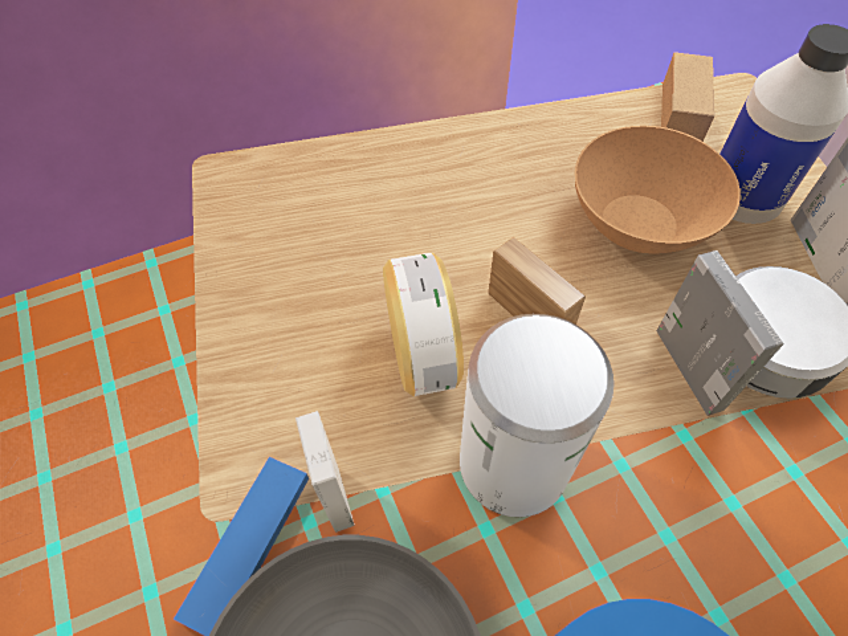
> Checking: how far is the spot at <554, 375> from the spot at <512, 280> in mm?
143
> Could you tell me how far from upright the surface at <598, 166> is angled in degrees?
32
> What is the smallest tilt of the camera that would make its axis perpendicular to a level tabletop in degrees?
33
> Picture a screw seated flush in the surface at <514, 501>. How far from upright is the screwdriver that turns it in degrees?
90
